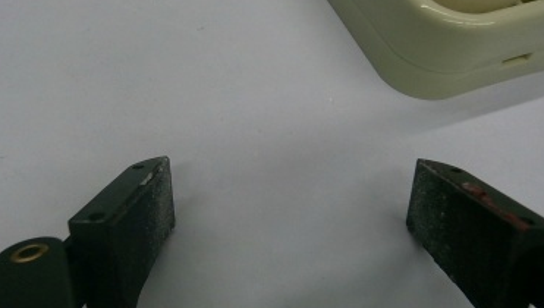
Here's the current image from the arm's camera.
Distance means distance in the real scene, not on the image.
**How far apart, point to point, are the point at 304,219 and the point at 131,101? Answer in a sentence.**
The distance is about 8.1 centimeters.

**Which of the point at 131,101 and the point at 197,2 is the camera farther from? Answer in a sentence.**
That's the point at 197,2.

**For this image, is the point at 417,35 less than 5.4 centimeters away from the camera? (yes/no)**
no

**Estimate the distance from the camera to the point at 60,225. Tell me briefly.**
About 9.9 centimeters.

